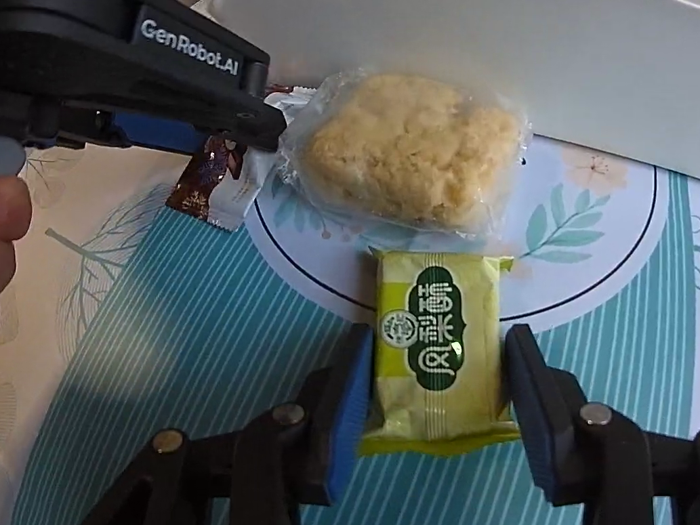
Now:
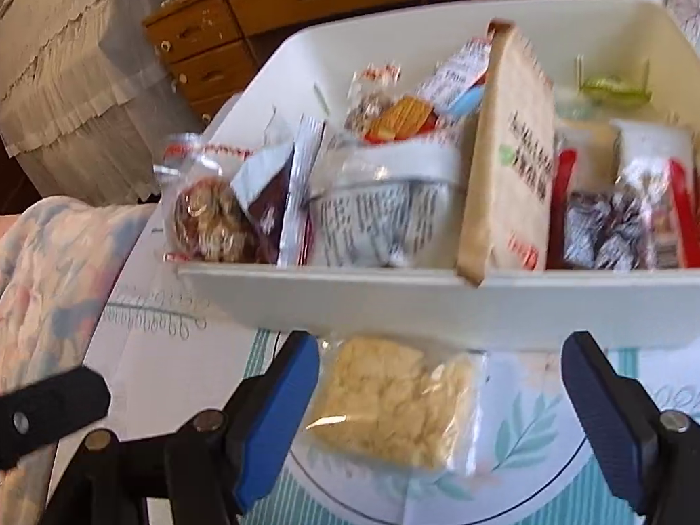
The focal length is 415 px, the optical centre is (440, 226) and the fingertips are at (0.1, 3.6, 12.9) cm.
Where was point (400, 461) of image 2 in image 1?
[416, 190]
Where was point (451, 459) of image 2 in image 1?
[483, 203]
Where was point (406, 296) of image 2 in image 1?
out of view
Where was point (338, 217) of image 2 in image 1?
out of view
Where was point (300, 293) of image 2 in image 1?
out of view
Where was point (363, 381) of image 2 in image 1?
[388, 105]
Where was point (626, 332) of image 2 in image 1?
[686, 138]
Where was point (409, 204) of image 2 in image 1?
out of view
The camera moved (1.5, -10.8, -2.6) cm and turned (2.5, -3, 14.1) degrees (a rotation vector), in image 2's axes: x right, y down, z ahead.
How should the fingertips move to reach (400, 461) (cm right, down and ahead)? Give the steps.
Match in image 1: (416, 190)
Lens distortion: too large to triangulate
Depth ≈ 16.2 cm
Right of the camera ≈ -1.8 cm
Down from the camera ≈ 10.4 cm
Offset = (right, down, depth) − fingertips = (-1.8, 10.4, 16.2) − (0.1, 3.6, 12.9) = (-1.9, 6.8, 3.3) cm
Between the fingers? no
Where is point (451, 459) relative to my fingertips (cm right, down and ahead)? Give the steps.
Match in image 1: (483, 203)
Lens distortion: too large to triangulate
Depth ≈ 16.3 cm
Right of the camera ≈ 0.5 cm
Down from the camera ≈ 10.3 cm
Offset = (right, down, depth) − fingertips = (0.5, 10.3, 16.3) − (0.1, 3.6, 12.9) = (0.4, 6.7, 3.4) cm
Between the fingers? no
